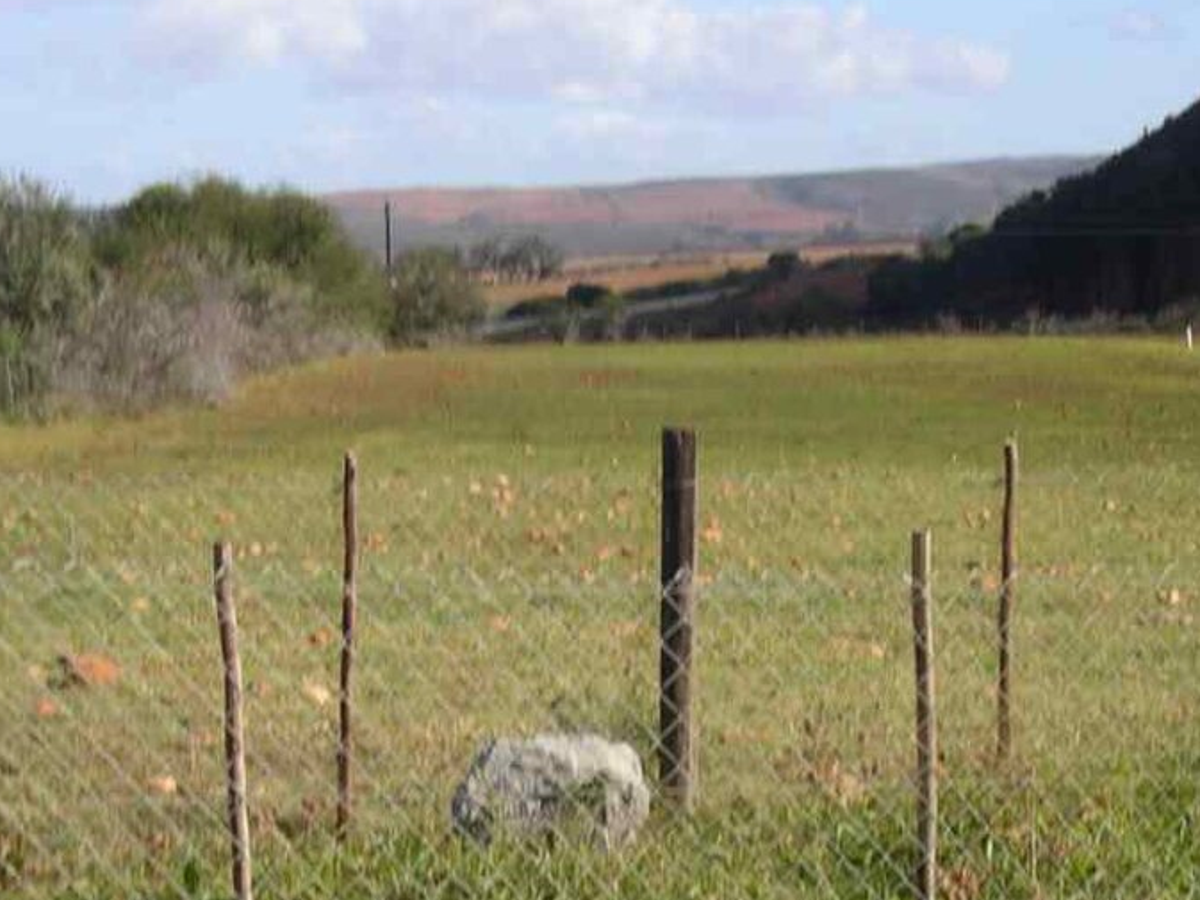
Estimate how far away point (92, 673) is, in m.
14.582
